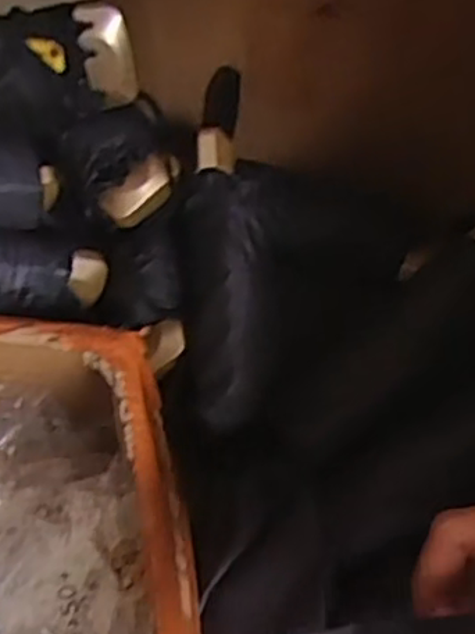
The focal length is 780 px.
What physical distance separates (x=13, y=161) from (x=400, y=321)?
235 mm

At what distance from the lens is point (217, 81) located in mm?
486

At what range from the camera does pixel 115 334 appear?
424 millimetres

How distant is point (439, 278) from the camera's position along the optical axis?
45.6cm

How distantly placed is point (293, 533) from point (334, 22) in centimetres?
26.8

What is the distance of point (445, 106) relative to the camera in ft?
1.431

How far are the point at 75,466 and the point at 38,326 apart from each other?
153mm

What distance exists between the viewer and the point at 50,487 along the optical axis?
21.39 inches

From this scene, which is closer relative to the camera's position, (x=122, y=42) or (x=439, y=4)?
(x=439, y=4)

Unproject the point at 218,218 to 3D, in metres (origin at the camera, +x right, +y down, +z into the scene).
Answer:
(-0.011, -0.053, 0.459)

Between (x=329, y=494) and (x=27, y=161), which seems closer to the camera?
(x=329, y=494)

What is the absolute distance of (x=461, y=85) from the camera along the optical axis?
1.386ft

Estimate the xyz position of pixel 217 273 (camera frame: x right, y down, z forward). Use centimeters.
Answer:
(-1.2, -2.3, 45.6)

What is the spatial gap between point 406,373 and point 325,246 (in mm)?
112

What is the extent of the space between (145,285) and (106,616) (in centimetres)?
21.9

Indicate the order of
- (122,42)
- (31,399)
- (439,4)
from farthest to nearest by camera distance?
(31,399)
(122,42)
(439,4)

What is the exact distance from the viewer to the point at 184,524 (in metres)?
0.428

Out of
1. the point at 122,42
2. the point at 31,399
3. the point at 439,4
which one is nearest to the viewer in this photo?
the point at 439,4

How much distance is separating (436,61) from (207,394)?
206 mm

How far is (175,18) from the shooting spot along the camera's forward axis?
467 millimetres

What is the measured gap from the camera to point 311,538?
1.376 feet

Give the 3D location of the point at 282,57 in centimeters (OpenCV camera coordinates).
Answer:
(2.5, -13.8, 46.5)

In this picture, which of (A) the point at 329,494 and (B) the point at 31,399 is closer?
(A) the point at 329,494
